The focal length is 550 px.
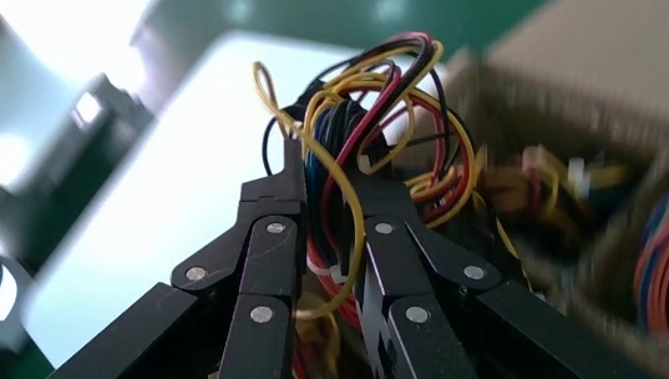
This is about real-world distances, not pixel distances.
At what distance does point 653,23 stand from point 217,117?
0.673 m

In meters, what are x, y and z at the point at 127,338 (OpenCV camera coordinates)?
(-0.033, 0.024, 0.085)

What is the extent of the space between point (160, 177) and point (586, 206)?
0.713 metres

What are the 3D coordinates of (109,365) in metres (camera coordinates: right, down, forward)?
(-0.034, 0.026, 0.079)

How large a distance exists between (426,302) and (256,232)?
4.0 centimetres

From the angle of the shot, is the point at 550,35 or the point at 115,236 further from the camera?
the point at 115,236

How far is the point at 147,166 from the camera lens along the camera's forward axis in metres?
0.895

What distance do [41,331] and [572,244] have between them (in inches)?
31.16

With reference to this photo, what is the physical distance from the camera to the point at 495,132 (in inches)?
14.38

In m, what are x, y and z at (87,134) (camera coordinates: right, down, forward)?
(-1.176, -0.263, 2.474)

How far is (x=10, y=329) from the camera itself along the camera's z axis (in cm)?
198.0

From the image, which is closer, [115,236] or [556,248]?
[556,248]

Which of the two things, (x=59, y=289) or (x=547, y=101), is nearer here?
(x=547, y=101)

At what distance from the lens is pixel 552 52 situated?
323mm

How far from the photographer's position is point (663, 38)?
1.008 feet

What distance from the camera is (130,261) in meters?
0.786

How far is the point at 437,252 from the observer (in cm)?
11.5

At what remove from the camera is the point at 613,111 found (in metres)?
0.286

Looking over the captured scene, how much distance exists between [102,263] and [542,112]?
2.291 ft

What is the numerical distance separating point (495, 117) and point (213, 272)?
295 millimetres

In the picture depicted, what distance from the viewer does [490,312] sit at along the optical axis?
9.8 cm
